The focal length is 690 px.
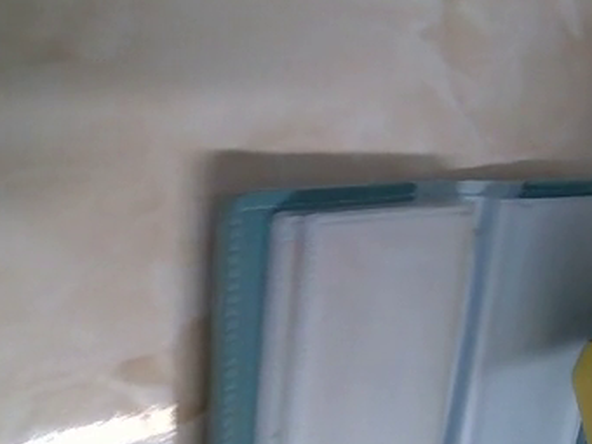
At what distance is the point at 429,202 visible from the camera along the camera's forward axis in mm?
175

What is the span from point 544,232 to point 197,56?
0.381 ft

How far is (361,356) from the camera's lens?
0.168 metres

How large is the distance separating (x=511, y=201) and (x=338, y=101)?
6.2cm

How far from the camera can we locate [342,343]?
16.4 centimetres

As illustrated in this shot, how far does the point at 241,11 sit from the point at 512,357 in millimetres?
130

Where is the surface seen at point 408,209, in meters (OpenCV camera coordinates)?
(0.027, -0.003, 0.167)

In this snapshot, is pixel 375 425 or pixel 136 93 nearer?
pixel 136 93

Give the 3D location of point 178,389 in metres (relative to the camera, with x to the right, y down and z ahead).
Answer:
(-0.027, 0.039, 0.159)

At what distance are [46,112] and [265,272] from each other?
0.055 meters

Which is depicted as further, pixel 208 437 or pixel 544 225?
pixel 544 225

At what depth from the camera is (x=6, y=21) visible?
123mm

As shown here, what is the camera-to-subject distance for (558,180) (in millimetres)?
212

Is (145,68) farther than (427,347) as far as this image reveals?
No

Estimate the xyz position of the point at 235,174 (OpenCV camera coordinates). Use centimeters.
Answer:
(-1.3, -1.0, 15.5)

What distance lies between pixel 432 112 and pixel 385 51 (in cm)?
2.3

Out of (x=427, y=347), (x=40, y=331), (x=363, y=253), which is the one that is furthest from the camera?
(x=427, y=347)

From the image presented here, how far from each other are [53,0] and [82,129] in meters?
0.024

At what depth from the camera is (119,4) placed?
13.3 centimetres

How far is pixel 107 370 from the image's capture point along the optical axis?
14.8cm

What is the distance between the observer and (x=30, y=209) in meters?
0.132

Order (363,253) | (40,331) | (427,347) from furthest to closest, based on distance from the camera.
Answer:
(427,347), (363,253), (40,331)

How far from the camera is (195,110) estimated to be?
0.146 m
